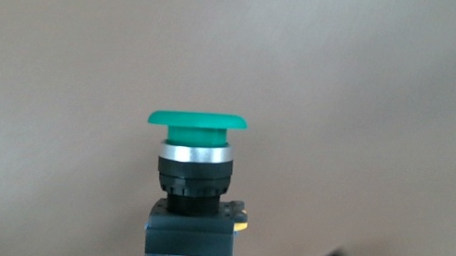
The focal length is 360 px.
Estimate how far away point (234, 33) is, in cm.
33.5
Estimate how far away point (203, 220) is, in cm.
13.2
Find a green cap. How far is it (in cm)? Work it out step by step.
Position in the image: (195, 120)
Edges: (196, 145), (198, 113)
Apparent size = √((198 − 196)² + (145 − 113)²) = 32 px
Physical size ≈ 1.2 cm
Depth = focal length × physical size ÷ apparent size = 360 × 1.2 ÷ 32 = 13.5 cm
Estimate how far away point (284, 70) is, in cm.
34.1
